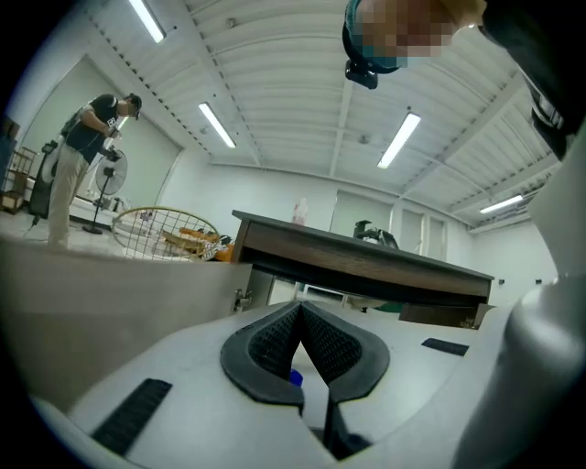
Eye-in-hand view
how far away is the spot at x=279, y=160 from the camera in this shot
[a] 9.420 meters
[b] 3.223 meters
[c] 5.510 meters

b

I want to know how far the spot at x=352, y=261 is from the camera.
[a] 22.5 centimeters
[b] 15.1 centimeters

a

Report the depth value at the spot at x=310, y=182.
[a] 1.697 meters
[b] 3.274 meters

b

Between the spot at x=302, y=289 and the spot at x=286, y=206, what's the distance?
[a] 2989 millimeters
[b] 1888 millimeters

b

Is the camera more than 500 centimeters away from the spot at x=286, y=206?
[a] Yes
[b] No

b

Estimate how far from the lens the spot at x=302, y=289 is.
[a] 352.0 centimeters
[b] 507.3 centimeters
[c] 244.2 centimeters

c

